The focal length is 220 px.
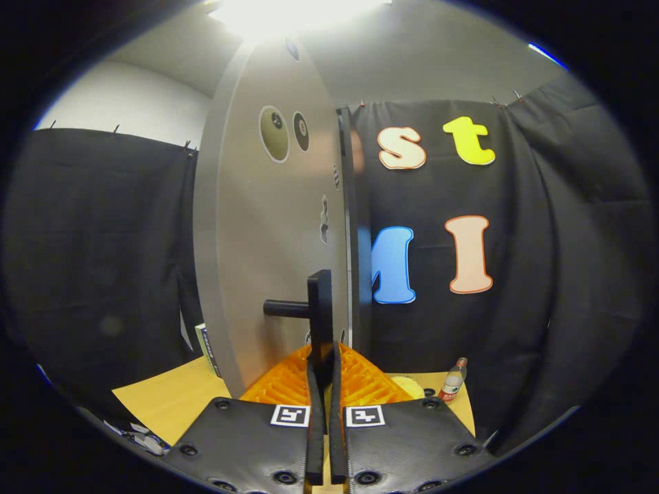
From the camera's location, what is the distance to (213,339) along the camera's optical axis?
0.090 metres

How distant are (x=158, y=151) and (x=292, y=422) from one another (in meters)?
1.581

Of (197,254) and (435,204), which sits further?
(435,204)

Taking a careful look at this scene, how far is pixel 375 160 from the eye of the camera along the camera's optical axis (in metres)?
0.880

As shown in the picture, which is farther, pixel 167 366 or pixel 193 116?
pixel 193 116

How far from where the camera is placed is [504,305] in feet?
2.109

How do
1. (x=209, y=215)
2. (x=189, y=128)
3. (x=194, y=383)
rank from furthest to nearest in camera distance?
(x=189, y=128) → (x=194, y=383) → (x=209, y=215)

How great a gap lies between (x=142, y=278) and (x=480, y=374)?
5.624ft

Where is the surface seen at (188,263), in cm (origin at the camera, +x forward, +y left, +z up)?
(109.9, 80.2, -10.1)

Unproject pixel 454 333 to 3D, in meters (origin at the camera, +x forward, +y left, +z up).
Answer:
(0.725, -0.490, -0.386)

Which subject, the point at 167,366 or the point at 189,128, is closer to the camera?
the point at 167,366

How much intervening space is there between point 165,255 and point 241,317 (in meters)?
1.272

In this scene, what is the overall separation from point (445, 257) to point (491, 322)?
0.365 meters

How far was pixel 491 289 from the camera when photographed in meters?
0.676

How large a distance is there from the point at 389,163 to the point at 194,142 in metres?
1.477

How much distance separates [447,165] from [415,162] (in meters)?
0.133

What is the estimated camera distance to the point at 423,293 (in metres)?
0.785

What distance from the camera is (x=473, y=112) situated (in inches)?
27.47

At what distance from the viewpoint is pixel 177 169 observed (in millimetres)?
1105

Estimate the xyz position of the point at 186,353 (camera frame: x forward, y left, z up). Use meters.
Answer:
(1.012, 0.871, -0.723)

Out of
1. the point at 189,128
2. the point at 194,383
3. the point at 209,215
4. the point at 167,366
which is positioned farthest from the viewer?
the point at 189,128

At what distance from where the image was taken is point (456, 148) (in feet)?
2.448

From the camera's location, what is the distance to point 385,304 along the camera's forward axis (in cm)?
83.9
